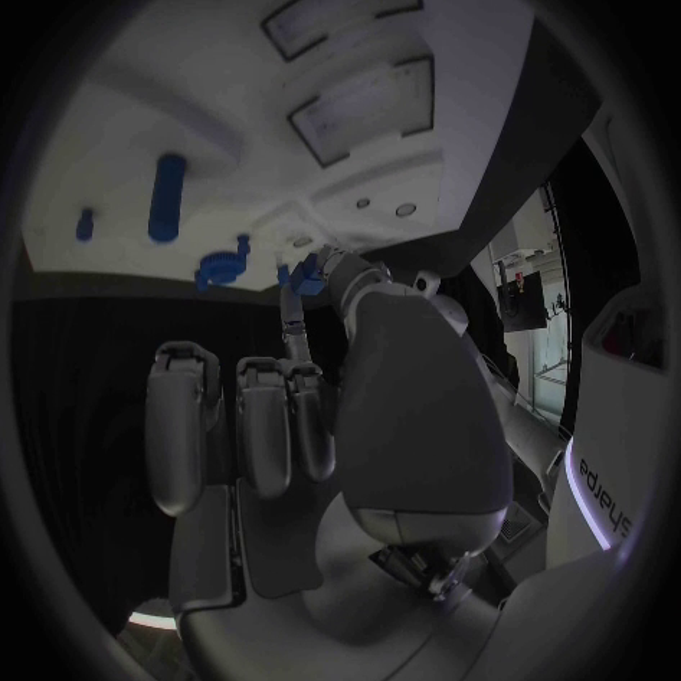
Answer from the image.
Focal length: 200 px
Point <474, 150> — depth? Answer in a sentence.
It's 0.102 metres away.
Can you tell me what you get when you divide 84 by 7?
It's 12.
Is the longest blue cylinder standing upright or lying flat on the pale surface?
I can't tell for certain from this tilted, distorted view whether it is standing or lying.
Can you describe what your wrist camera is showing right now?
A dim fisheye view shows a grey robotic hand with large fingers near a pale surface holding several blue parts, with another robot hand touching one of them.
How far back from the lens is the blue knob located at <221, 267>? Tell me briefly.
0.203 metres, roughly.
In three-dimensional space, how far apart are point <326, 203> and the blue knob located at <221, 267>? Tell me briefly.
Roughly 0.143 metres in a straight line.
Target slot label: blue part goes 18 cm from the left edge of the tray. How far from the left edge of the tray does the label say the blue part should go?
The label says it should go 18 cm from the left edge.
